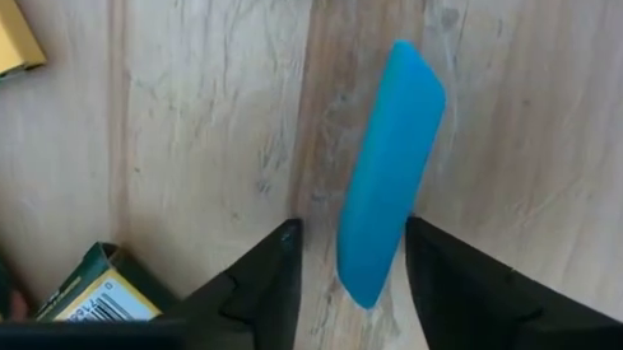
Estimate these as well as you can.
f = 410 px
Seen from the camera, the spot at [598, 65] lies at a depth of 9.8 cm.
The camera is separated from the spot at [376, 271] by 10.8 cm.
From the lens, the spot at [153, 46] is about 10.1 cm away.
From the viewpoint of this photo, the spot at [64, 158] is 11.3 cm away.
